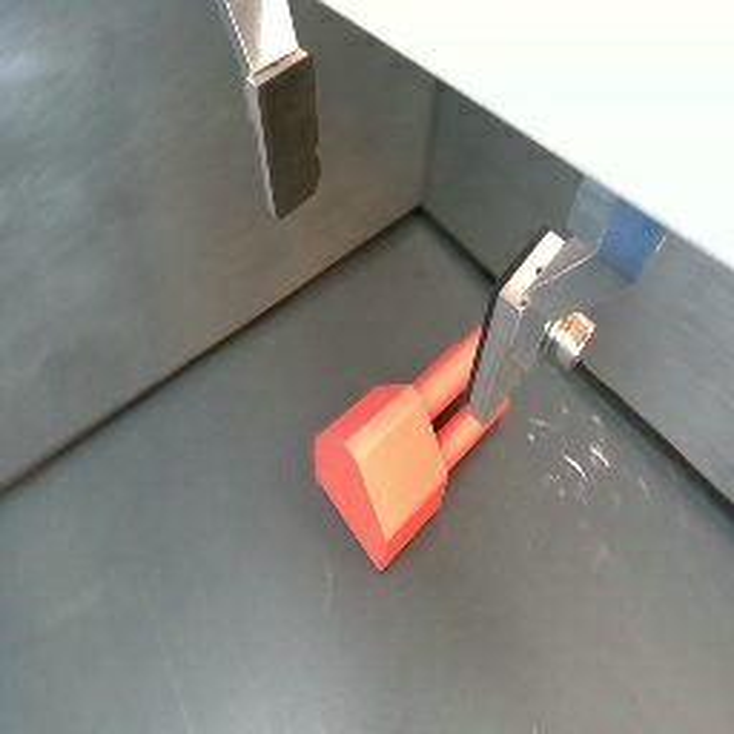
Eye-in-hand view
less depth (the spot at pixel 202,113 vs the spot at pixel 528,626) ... spot at pixel 528,626
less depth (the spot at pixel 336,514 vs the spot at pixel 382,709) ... spot at pixel 382,709
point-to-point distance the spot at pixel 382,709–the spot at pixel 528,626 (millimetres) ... 73
